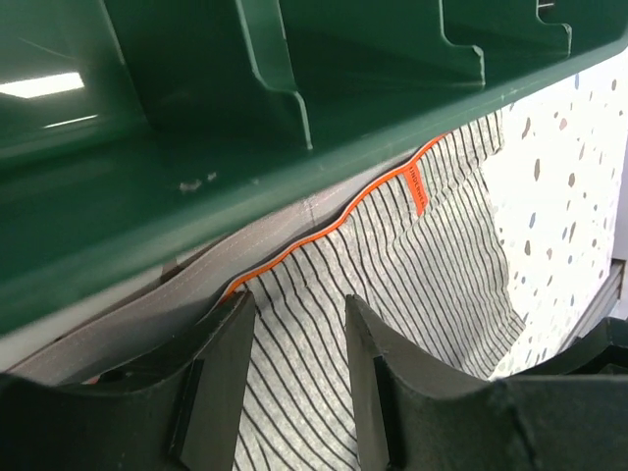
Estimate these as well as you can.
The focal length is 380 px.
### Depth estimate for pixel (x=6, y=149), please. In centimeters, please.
9.6 cm

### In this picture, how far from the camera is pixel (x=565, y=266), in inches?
17.3 in

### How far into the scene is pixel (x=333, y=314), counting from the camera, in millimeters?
182 mm

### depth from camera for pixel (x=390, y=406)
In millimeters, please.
63 mm

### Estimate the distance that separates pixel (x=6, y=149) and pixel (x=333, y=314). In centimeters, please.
13.5 cm

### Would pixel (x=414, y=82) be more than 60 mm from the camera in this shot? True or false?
true

